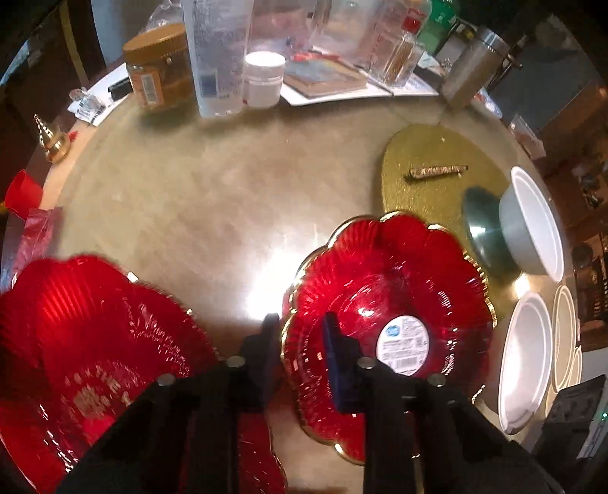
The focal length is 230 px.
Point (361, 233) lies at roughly 13cm from the camera.
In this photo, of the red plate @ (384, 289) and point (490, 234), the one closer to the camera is the red plate @ (384, 289).
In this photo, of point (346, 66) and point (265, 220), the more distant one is point (346, 66).
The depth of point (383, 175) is 20cm.
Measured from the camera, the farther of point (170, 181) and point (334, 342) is point (170, 181).
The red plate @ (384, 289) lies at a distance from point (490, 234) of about 18cm.
